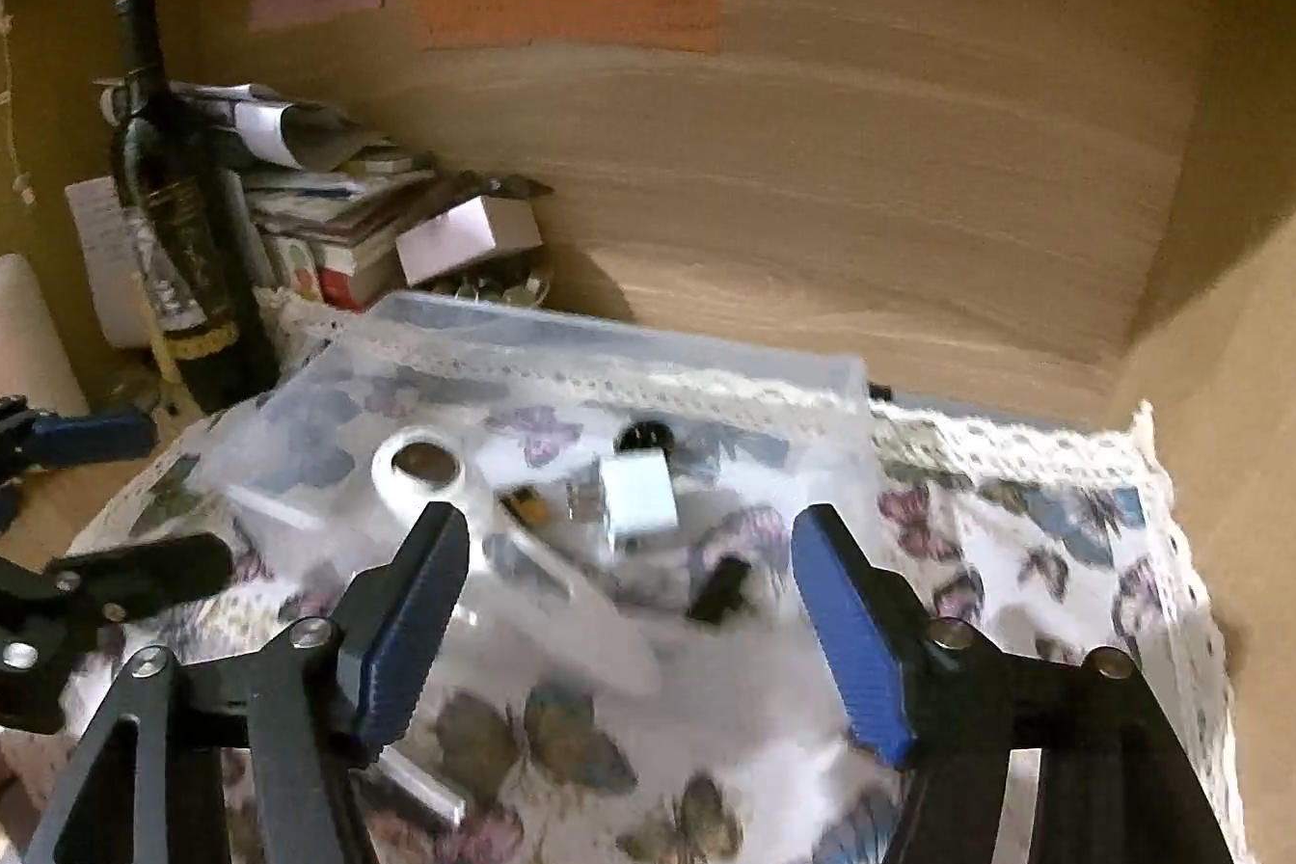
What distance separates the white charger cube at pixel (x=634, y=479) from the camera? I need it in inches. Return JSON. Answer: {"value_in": 10}
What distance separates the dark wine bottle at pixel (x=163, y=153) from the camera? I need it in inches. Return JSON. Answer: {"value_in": 10}
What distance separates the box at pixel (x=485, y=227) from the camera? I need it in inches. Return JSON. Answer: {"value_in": 13}
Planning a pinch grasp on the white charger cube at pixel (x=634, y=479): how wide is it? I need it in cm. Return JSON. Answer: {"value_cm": 3}
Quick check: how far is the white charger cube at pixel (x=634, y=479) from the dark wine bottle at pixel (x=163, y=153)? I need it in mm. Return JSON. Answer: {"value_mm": 324}
